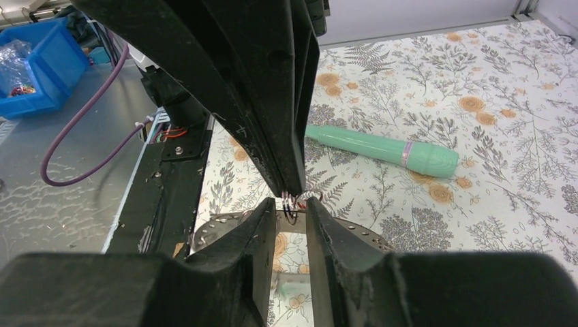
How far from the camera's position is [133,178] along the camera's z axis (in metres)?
0.495

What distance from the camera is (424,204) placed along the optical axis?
39.6 centimetres

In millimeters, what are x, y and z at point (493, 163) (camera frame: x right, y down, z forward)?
(291, -4, 422)

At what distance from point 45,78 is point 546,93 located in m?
0.971

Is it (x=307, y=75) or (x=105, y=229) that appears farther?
(x=105, y=229)

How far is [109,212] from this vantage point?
0.458 metres

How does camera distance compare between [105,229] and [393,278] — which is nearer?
[393,278]

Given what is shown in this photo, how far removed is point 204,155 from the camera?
20.08 inches

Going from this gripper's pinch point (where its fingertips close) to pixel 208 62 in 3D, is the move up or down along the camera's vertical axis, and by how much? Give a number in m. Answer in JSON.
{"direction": "up", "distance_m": 0.052}

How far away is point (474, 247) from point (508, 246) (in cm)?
3.8

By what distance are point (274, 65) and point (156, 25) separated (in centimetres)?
3.7

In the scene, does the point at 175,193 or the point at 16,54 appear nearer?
the point at 175,193

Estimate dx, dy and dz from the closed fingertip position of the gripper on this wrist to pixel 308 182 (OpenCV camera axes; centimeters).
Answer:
(2.6, 0.6, 29.7)

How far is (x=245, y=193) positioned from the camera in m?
0.448

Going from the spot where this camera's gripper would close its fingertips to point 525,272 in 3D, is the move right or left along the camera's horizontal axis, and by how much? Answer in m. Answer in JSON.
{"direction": "right", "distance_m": 0.027}

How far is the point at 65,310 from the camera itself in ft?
0.099

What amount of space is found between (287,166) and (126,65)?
0.788 metres

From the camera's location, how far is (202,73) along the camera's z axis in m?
0.099

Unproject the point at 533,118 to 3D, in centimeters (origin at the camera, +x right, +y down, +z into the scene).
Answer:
(38.6, -7.7, 46.6)

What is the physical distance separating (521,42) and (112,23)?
762mm

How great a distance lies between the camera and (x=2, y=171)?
557mm

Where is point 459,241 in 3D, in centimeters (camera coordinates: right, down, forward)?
(20.5, 9.2, 35.9)

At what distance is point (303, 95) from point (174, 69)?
70 mm

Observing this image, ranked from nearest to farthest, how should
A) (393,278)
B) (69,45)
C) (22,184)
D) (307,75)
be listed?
1. (393,278)
2. (307,75)
3. (22,184)
4. (69,45)

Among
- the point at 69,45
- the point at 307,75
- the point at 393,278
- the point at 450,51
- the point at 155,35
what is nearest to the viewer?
the point at 393,278

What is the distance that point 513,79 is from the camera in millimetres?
530

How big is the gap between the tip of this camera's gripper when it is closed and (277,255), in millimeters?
251
